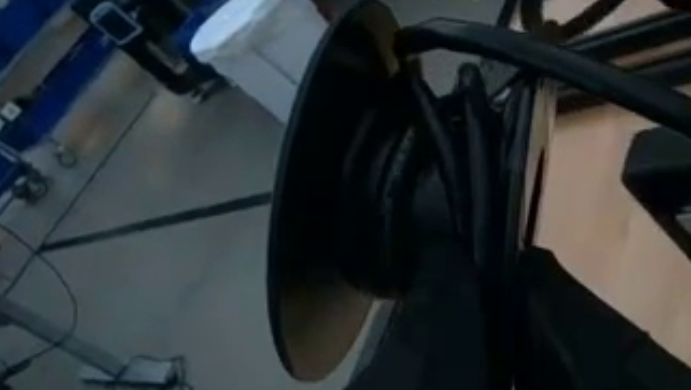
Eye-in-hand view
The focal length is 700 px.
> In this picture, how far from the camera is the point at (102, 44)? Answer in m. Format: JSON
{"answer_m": 5.16}
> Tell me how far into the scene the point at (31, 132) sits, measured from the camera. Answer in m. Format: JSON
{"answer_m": 5.01}
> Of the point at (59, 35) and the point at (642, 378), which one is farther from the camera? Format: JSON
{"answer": "point at (59, 35)"}
